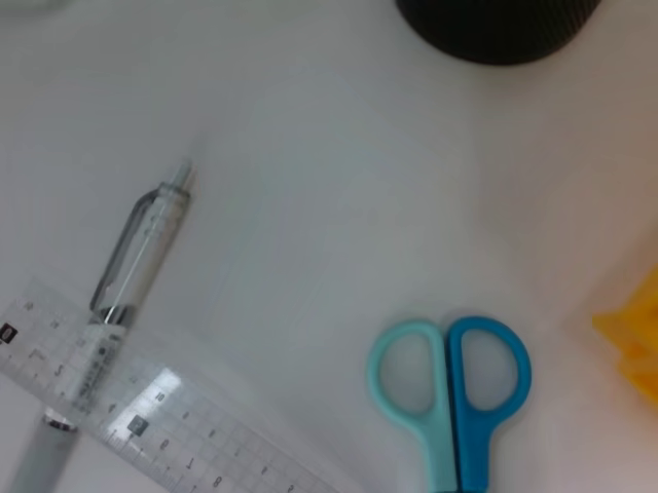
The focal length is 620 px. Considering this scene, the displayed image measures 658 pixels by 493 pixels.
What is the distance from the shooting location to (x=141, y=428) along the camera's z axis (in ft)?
0.65

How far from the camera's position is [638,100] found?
0.23 m

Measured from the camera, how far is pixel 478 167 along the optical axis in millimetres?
221

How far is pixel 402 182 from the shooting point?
8.65 inches

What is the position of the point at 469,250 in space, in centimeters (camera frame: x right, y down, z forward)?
(4.6, 0.1, 21.5)

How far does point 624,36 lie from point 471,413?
0.488 ft

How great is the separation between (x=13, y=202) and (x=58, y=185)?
0.052 feet

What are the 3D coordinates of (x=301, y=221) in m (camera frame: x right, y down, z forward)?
(-0.012, -0.009, 0.217)

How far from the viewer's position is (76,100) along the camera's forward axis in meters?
0.23

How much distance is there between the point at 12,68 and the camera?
0.23 m

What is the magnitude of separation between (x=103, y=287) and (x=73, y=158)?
0.158ft

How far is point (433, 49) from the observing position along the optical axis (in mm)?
230

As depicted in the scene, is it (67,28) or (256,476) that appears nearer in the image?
(256,476)

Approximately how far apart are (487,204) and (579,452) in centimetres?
8.6

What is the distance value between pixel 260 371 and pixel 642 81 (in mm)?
171

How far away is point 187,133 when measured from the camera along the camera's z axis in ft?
0.73

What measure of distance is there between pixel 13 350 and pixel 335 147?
0.408 feet

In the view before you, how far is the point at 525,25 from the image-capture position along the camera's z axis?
0.21m

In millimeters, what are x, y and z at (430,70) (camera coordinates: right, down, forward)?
(34, -65, 229)
